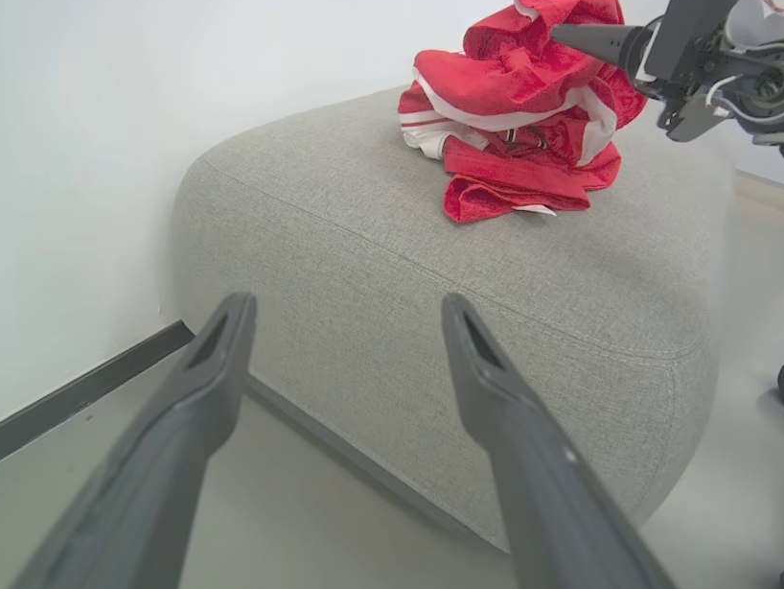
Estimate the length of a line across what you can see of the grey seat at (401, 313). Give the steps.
True span: about 54.6 cm
Edges: (173, 291), (719, 344)
Span in pixels = sqrt((719 - 173)^2 + (344 - 291)^2) = 549 px
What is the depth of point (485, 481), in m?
0.398
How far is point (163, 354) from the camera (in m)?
0.686
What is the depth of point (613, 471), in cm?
34.1
